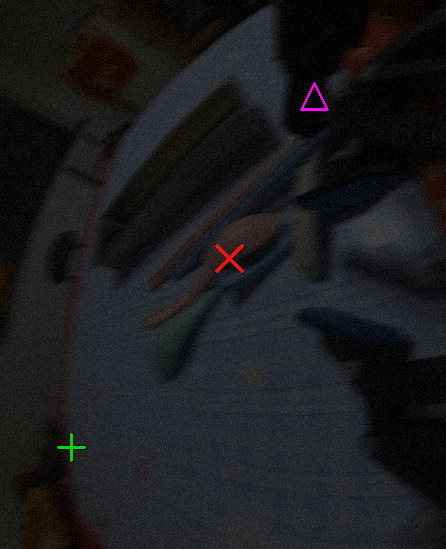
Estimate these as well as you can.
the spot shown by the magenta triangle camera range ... 120mm.
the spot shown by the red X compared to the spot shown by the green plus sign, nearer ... The spot shown by the red X.
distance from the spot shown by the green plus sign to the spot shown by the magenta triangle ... 624mm.
